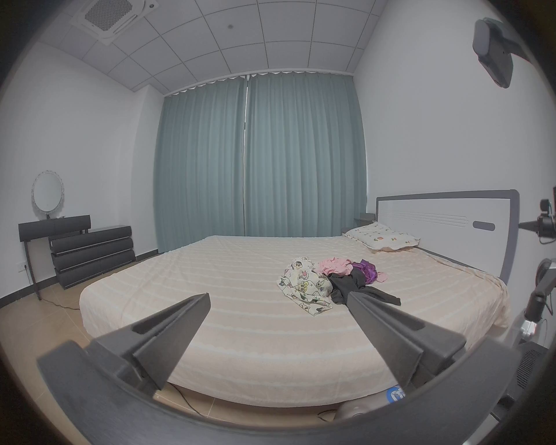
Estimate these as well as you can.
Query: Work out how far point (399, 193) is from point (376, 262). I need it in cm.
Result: 88 centimetres
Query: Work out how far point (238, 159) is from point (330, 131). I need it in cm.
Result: 134 centimetres
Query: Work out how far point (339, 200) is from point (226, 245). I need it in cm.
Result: 154 centimetres
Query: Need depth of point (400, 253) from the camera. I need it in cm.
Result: 91 centimetres
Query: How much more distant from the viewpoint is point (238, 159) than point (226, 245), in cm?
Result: 66 centimetres
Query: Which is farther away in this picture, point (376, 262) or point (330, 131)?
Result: point (330, 131)
